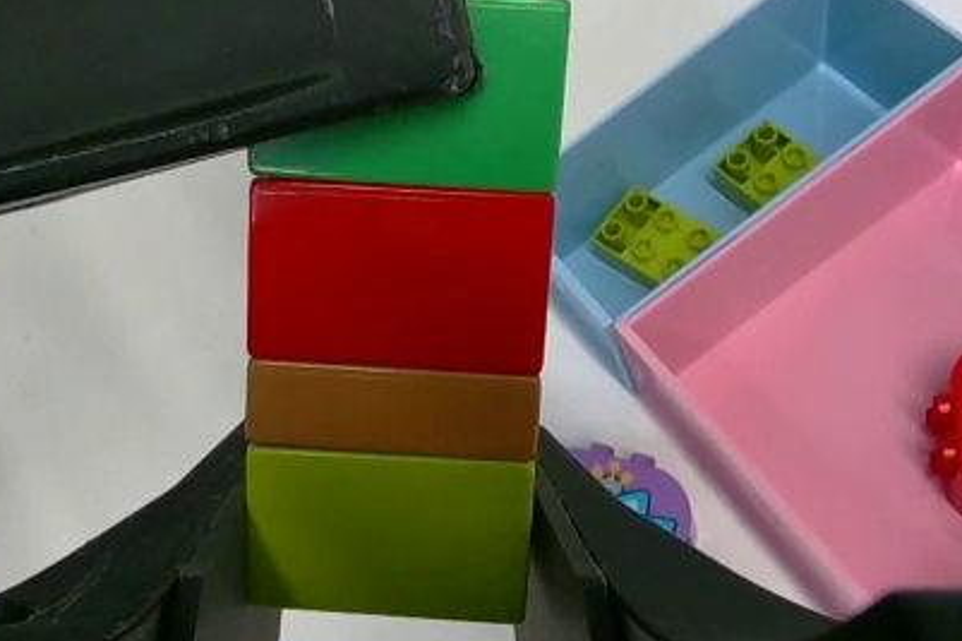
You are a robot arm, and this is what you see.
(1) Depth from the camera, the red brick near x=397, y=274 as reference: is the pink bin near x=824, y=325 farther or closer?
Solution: Farther
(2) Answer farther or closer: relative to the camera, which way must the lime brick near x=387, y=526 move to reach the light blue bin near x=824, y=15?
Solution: Farther
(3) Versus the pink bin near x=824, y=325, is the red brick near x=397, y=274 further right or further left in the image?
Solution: Left
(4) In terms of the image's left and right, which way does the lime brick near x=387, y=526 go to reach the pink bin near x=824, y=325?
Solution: Right
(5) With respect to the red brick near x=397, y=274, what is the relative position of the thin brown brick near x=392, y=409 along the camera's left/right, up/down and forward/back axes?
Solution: 0.1 cm to the left, 1.5 cm down, 0.3 cm forward
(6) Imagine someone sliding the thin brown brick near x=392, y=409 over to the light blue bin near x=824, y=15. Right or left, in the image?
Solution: Right
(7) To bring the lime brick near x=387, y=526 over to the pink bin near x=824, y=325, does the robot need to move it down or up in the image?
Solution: Up
